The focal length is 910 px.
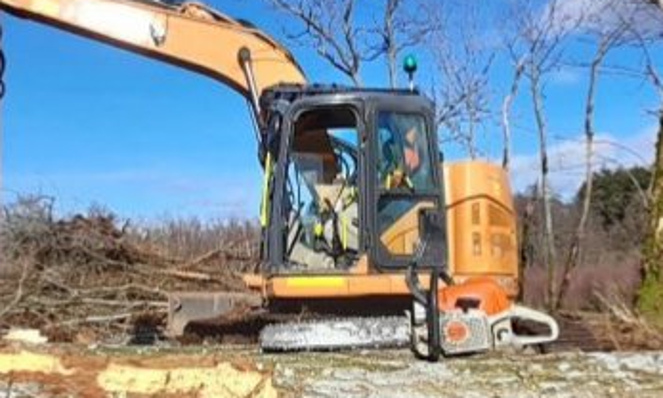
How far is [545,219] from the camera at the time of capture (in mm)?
19972

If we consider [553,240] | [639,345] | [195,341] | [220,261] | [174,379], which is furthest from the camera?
[553,240]

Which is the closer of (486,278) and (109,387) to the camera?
(109,387)

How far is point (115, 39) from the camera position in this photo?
23.2 feet

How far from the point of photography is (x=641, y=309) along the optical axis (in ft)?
35.4

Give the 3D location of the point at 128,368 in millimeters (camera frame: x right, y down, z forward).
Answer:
(-941, 786, 4144)

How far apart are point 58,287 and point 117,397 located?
16.3ft

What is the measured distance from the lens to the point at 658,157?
431 inches

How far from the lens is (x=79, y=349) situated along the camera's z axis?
170 inches

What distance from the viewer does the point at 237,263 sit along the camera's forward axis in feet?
34.9

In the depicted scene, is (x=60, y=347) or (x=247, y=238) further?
(x=247, y=238)

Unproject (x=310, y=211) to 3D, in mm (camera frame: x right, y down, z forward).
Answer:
(-146, 86, 6137)

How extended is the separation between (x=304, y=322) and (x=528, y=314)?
130 cm

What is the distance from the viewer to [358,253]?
583cm

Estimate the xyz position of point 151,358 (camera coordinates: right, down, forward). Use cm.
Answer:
(-84, 75, 418)

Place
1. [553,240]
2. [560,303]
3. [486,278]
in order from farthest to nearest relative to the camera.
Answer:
[553,240] > [560,303] > [486,278]

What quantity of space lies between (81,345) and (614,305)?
29.3 ft

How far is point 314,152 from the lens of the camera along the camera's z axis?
6.25 m

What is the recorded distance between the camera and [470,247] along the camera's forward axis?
588 centimetres

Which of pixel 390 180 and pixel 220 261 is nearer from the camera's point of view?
pixel 390 180

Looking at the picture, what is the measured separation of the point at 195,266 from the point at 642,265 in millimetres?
5270

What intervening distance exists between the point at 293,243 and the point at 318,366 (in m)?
2.01

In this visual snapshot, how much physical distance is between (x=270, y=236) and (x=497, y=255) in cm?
150
